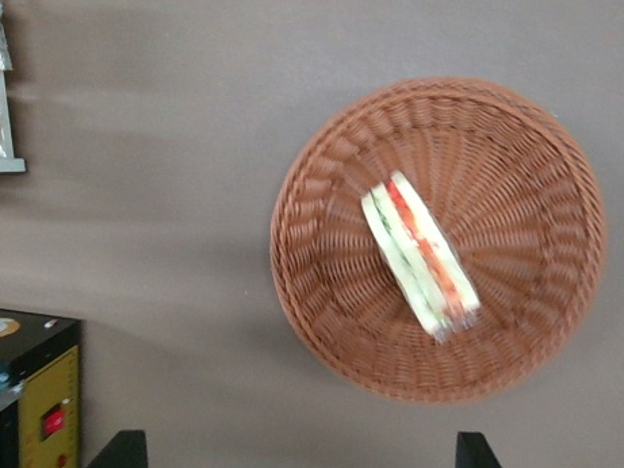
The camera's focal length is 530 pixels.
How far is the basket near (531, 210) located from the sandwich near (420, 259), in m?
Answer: My estimate is 0.139 metres.
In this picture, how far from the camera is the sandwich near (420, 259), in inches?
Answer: 16.6 inches from the camera.
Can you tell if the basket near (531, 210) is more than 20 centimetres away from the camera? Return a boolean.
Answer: True
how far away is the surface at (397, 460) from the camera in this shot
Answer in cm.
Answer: I'd say 55.1 centimetres.
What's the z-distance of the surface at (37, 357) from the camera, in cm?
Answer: It's 47.5 centimetres away.
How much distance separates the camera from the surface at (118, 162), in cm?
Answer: 53.2 centimetres.
